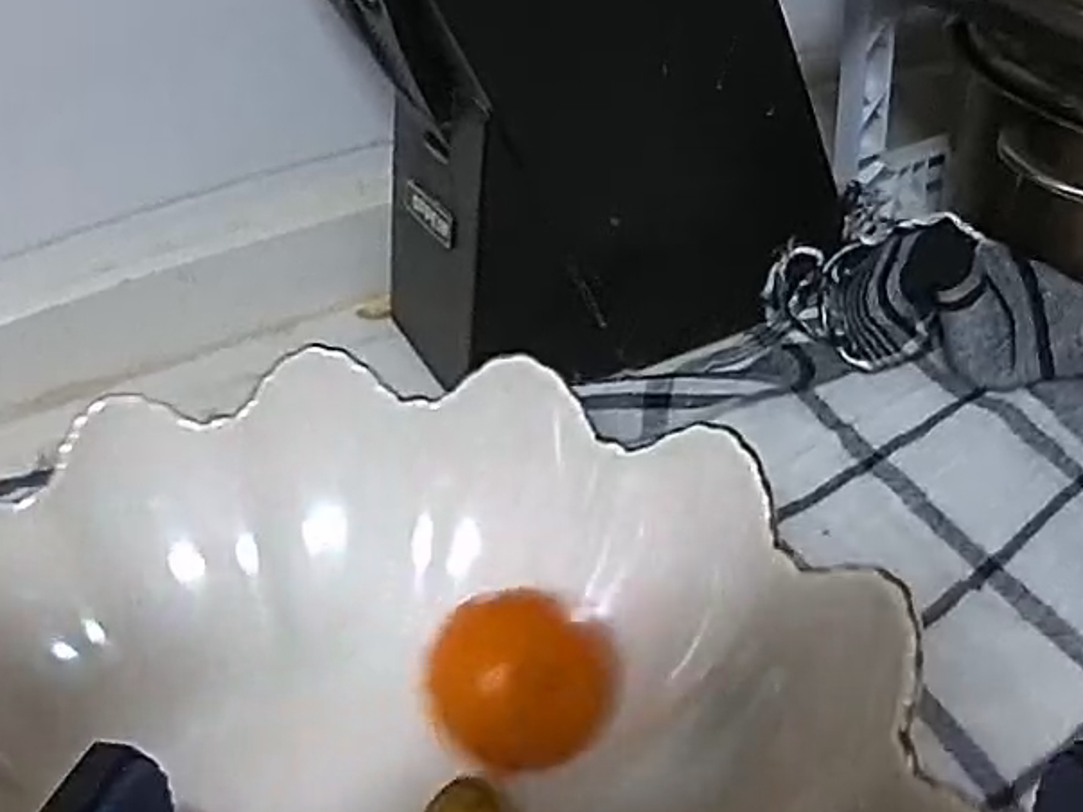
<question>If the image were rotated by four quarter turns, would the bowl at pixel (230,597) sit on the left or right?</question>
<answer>left</answer>
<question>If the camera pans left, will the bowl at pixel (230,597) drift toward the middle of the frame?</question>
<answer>yes</answer>
